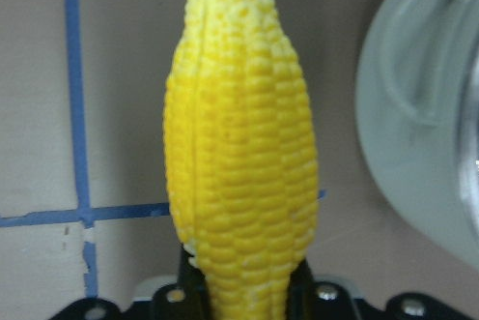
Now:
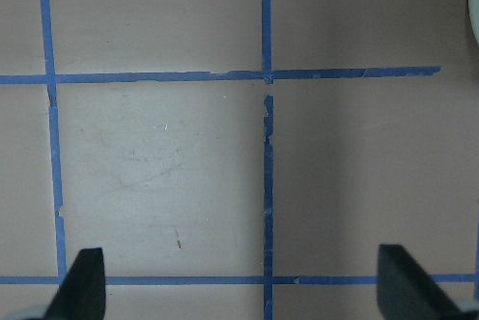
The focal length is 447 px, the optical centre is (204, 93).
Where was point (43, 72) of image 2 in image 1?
out of view
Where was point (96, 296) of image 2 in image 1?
on the gripper
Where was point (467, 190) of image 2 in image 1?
out of view
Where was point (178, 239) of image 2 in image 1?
out of view
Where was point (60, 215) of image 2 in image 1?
out of view
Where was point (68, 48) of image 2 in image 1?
out of view
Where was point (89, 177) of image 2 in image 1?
out of view
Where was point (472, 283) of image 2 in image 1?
out of view
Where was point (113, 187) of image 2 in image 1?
out of view
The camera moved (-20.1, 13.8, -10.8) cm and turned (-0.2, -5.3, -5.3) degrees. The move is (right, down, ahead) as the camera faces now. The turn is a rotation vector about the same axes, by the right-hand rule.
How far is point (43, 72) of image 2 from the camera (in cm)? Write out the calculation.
Same point in image 1: out of view, so can't triangulate
Depth ≈ 49.4 cm
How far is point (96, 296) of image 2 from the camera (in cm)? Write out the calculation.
Same point in image 1: it moves with the camera, so can't triangulate
Depth ≈ 13.5 cm
